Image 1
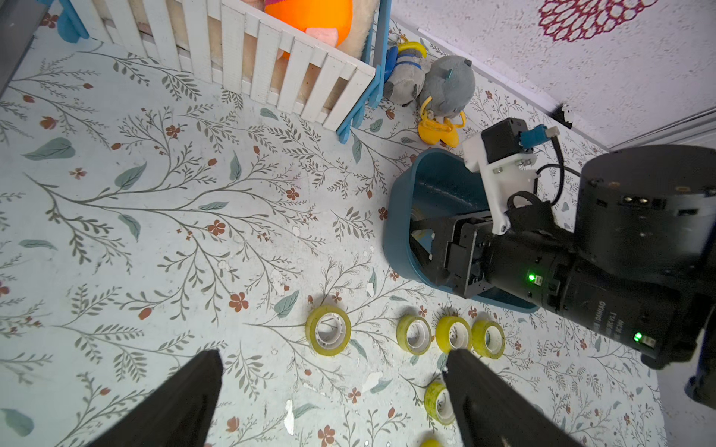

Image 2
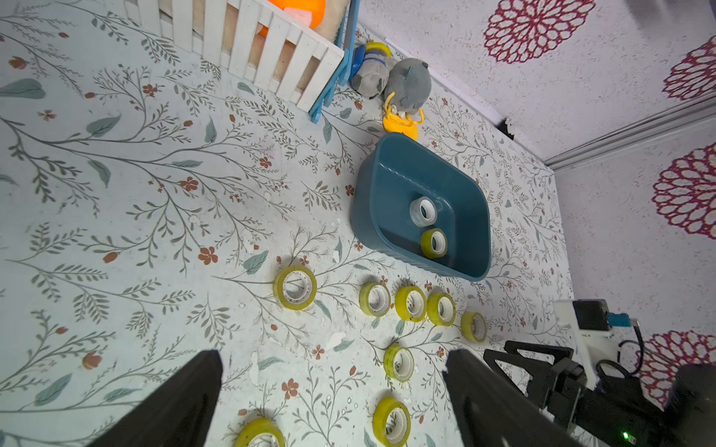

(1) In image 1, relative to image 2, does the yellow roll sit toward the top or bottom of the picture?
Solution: Bottom.
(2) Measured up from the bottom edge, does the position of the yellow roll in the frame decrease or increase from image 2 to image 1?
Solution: Decrease.
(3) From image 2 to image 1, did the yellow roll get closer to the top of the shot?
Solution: No.
